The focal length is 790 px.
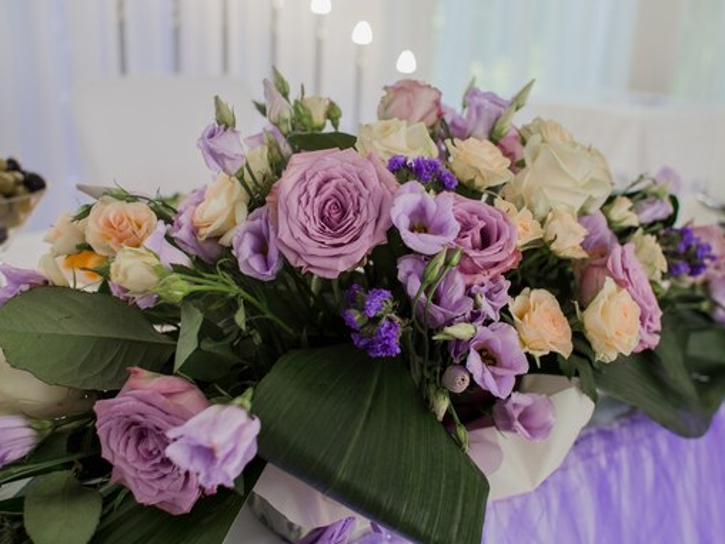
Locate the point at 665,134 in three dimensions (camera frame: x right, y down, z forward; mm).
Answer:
(993, -448, 2536)

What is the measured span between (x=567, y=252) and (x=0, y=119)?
2.30m

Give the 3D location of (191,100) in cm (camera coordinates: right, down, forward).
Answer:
(-39, -39, 179)

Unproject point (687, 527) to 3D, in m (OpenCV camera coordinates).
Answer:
(0.32, 0.25, 0.77)

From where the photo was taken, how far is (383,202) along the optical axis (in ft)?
1.53

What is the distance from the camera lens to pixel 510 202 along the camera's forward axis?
554mm

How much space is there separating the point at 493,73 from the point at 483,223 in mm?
3209

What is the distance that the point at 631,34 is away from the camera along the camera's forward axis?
370 centimetres

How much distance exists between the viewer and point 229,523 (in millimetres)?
451

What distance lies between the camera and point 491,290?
19.5 inches

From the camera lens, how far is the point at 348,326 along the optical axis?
20.1 inches

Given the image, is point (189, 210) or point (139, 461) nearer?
point (139, 461)

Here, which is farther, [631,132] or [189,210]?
[631,132]

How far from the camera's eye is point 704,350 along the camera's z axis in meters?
0.78

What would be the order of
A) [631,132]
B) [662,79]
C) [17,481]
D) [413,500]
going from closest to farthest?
[413,500] → [17,481] → [631,132] → [662,79]

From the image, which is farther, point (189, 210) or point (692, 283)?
point (692, 283)

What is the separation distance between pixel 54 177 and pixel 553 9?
2262 mm

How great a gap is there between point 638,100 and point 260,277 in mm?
2638

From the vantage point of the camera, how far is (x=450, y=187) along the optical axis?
494 millimetres

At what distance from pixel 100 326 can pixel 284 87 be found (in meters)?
0.23

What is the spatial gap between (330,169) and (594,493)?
16.7 inches

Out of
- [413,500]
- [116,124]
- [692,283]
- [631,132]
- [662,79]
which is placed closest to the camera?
[413,500]

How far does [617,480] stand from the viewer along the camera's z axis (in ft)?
2.39
